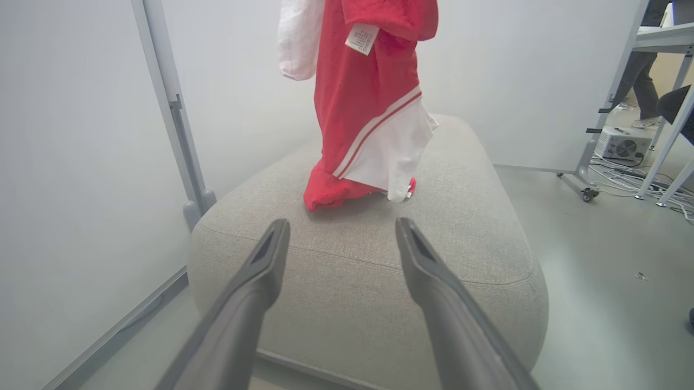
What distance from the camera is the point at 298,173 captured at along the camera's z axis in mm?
514

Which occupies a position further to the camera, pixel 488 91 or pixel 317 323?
pixel 488 91

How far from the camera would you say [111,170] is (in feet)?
1.618

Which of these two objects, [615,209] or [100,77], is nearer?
[100,77]

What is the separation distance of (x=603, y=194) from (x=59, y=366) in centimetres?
179.8

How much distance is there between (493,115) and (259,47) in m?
1.016

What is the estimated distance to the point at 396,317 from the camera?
321 mm

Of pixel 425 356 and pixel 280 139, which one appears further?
pixel 280 139

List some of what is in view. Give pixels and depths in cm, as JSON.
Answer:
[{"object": "clothing", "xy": [362, 108], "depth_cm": 30.2}]

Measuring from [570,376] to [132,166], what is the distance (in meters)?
0.958

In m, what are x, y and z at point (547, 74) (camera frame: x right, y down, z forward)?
(0.830, -0.464, 1.057)

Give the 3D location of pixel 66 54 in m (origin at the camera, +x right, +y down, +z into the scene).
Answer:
(-0.442, -0.212, 0.395)

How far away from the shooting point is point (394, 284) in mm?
318

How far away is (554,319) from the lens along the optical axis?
595mm

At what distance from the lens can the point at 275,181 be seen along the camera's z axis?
19.57 inches

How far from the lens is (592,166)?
4.574 ft

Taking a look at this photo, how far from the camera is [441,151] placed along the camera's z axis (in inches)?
23.12

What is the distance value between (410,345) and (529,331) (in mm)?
138
